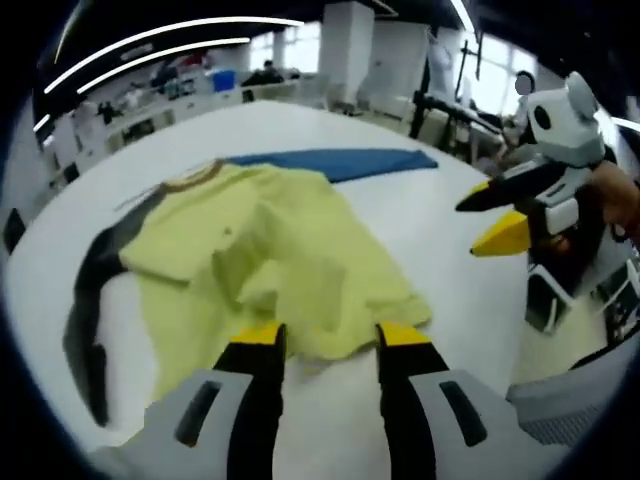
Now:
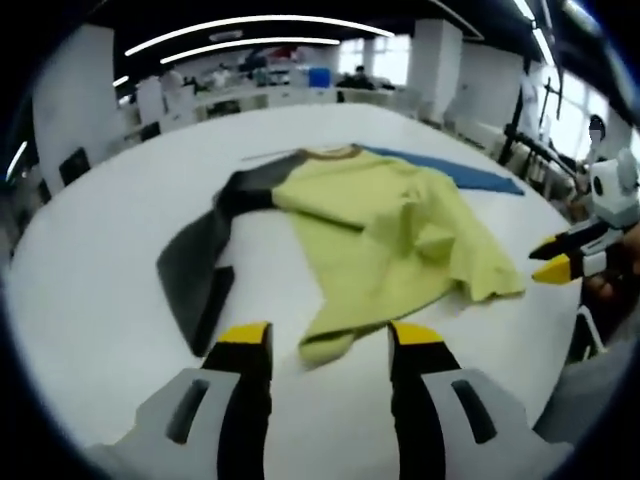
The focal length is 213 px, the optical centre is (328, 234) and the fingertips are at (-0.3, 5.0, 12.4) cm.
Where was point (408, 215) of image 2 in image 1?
[220, 264]
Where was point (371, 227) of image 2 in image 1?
[194, 280]
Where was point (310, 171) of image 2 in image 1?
[163, 212]
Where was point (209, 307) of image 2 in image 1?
[92, 388]
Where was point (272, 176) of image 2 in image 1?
[129, 229]
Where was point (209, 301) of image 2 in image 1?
[89, 382]
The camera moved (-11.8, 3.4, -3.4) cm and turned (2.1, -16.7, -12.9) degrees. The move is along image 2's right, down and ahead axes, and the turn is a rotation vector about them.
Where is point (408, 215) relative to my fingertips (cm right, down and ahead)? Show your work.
Match in image 1: (220, 264)
Lens distortion: too large to triangulate
Depth by eye ≈ 19.9 cm
Right of the camera ≈ 7.9 cm
Down from the camera ≈ -1.9 cm
Offset = (right, down, depth) − fingertips = (7.9, -1.9, 19.9) − (-0.3, 5.0, 12.4) = (8.2, -6.9, 7.5) cm
If I closed now, would that point be between the fingertips? no
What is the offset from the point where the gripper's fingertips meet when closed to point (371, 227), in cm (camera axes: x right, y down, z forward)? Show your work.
Match in image 1: (194, 280)
Lens distortion: too large to triangulate
Depth by eye ≈ 22.4 cm
Right of the camera = (x − centre x) × depth / focal length = (371 − 328) × 22.4 / 213 = 4.5 cm
Down from the camera = (y − centre y) × depth / focal length = (227 − 234) × 22.4 / 213 = -0.7 cm
Offset = (right, down, depth) − fingertips = (4.5, -0.7, 22.4) − (-0.3, 5.0, 12.4) = (4.8, -5.7, 10.0) cm
If I closed now, would that point be between the fingertips? no
